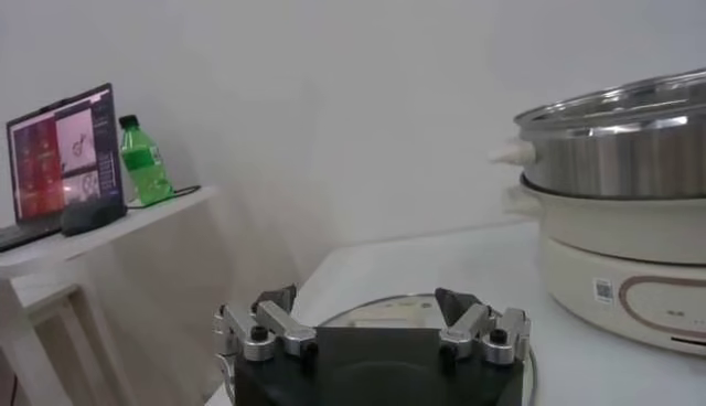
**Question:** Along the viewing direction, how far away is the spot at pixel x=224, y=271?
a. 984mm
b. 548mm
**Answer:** a. 984mm

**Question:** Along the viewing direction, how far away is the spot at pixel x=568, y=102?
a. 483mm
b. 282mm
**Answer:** a. 483mm

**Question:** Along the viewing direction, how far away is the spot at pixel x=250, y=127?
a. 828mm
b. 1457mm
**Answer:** a. 828mm

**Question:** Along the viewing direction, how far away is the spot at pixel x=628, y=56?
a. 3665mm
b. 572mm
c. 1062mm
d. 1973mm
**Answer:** b. 572mm

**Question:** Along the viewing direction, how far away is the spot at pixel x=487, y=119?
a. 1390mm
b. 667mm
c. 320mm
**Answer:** b. 667mm

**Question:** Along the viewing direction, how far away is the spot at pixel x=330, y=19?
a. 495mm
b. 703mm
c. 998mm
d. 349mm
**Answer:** b. 703mm

